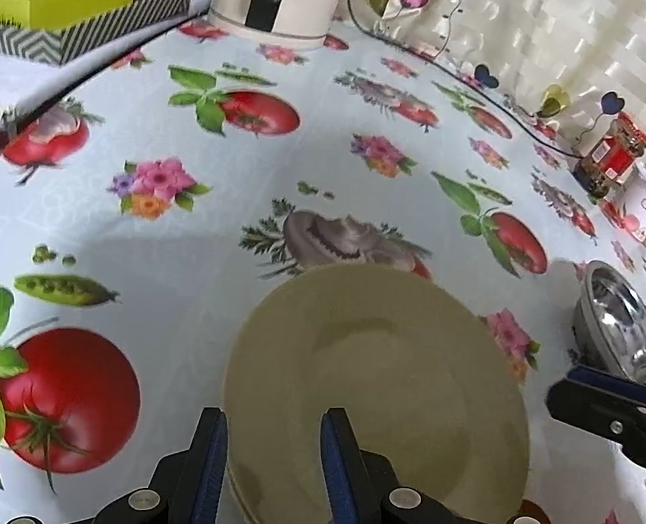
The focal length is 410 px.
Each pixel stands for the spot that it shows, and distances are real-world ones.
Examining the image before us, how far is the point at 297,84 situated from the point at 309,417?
31.2 cm

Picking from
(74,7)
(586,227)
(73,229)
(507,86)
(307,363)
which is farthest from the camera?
(507,86)

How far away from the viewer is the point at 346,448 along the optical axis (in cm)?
9.3

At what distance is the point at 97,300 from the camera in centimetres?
17.4

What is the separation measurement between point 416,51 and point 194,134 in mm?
472

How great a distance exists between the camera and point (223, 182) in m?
0.249

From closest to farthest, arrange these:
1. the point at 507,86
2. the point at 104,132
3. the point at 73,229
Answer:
the point at 73,229
the point at 104,132
the point at 507,86

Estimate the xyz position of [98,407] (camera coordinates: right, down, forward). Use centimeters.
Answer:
(-9.3, 5.9, 14.5)

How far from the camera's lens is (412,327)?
19.7cm

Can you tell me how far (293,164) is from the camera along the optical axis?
0.282 m

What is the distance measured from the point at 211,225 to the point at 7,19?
327 mm

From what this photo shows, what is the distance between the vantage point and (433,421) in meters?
0.174

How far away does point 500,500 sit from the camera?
151 mm

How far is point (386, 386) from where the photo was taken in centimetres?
17.7

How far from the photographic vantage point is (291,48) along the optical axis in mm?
423

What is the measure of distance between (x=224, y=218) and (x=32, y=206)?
114mm

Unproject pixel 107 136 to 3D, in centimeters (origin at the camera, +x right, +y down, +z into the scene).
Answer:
(-14.2, -9.0, 24.3)

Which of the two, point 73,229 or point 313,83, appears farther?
point 313,83

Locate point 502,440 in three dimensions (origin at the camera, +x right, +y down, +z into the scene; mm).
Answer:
(89, 81, 172)

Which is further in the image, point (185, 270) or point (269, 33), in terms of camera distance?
point (269, 33)

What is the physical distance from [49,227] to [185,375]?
0.115 m

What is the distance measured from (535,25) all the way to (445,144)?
1.088 ft

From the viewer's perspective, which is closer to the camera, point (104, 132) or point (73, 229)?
point (73, 229)
